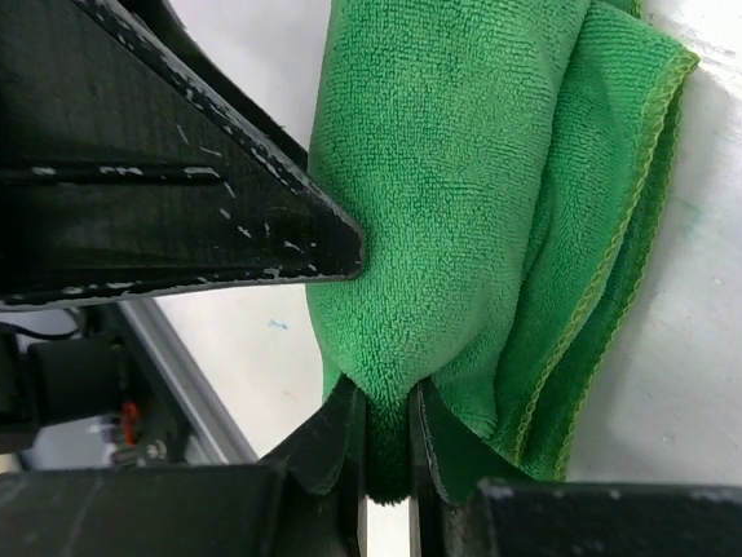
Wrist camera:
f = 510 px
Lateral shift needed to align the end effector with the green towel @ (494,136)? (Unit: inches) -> About 1.0 inches right, I think.
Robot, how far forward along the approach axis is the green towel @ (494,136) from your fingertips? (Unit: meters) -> 0.031 meters.
